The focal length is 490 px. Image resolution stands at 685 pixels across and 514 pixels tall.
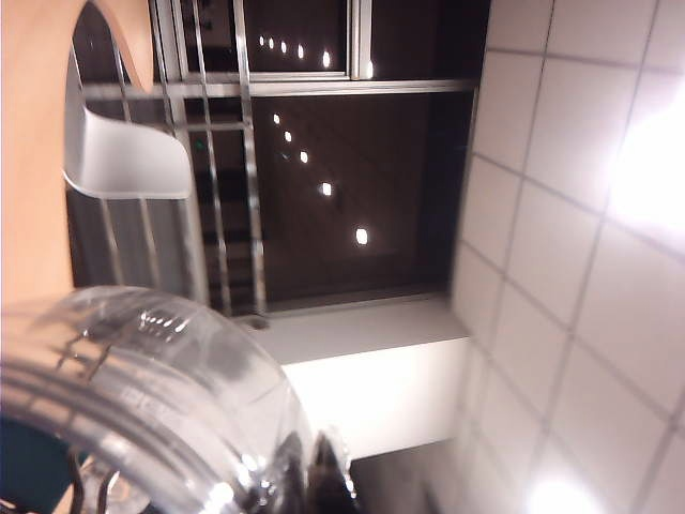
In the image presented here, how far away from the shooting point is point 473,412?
305.1 centimetres

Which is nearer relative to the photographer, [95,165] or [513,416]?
[95,165]

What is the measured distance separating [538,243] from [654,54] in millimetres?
944

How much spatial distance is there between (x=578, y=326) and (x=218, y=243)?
202.6cm

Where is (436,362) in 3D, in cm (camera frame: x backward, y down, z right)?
(-313.6, 68.9, 56.3)

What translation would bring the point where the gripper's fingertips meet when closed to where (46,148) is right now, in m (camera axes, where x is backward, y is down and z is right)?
(-0.386, -0.143, -0.289)

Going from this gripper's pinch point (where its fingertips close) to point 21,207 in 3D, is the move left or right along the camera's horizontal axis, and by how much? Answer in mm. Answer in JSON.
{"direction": "left", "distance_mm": 267}

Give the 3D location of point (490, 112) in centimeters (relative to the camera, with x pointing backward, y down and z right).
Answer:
(-262.7, -76.6, 76.4)

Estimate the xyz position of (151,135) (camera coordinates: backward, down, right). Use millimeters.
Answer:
(-1864, -458, -752)

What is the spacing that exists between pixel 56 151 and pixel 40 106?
0.176 ft

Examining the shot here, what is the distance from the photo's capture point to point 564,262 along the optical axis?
2189 millimetres

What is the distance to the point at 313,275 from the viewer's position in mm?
3284

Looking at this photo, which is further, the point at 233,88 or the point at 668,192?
the point at 233,88

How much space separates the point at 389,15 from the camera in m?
2.713

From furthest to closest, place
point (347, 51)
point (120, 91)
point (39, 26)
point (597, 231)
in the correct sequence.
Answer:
1. point (347, 51)
2. point (120, 91)
3. point (597, 231)
4. point (39, 26)

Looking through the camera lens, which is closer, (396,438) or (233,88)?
(233,88)

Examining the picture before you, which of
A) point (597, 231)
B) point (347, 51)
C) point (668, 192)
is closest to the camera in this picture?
point (668, 192)

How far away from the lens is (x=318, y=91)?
9.054 ft

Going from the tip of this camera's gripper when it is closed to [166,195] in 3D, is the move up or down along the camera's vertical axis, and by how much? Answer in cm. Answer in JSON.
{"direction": "up", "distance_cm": 25.1}

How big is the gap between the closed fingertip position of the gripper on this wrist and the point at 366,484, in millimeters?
5180

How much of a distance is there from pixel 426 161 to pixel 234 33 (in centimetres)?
135.8

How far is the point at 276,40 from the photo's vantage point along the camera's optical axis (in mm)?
2639

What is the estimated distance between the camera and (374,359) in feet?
9.812

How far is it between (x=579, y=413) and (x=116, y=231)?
2.533 m

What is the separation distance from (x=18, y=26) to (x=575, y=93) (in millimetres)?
2086

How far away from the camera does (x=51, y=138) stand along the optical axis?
498 mm

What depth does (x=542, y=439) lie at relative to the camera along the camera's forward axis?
2429mm
